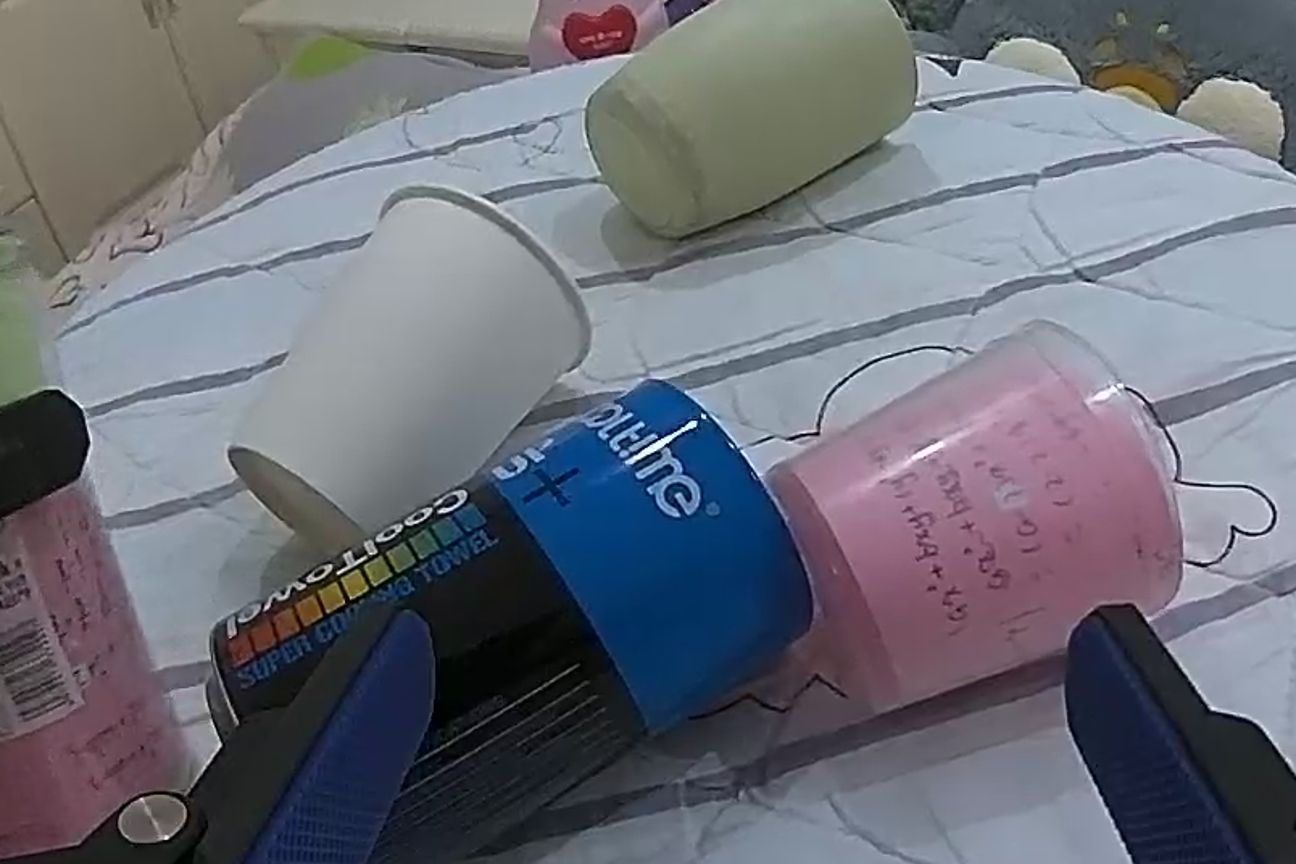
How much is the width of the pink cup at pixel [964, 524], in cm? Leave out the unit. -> 7.2
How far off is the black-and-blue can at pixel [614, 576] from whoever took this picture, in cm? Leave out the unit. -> 17.3
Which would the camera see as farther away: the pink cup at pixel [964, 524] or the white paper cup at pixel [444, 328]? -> white paper cup
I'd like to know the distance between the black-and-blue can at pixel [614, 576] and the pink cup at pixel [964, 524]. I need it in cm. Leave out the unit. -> 6.3
